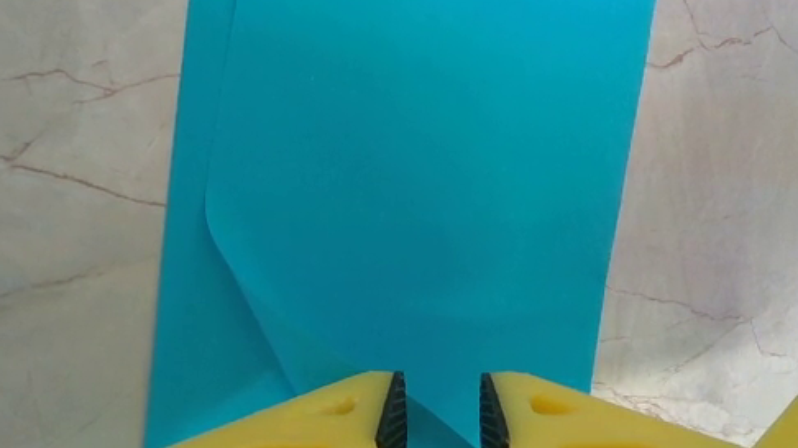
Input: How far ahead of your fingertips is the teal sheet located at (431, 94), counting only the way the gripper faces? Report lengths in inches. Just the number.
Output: 1.6
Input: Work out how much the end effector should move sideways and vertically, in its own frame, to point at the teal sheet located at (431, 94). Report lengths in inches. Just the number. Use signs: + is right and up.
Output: -0.1, 1.3
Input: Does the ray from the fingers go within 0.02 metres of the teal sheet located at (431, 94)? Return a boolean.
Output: False
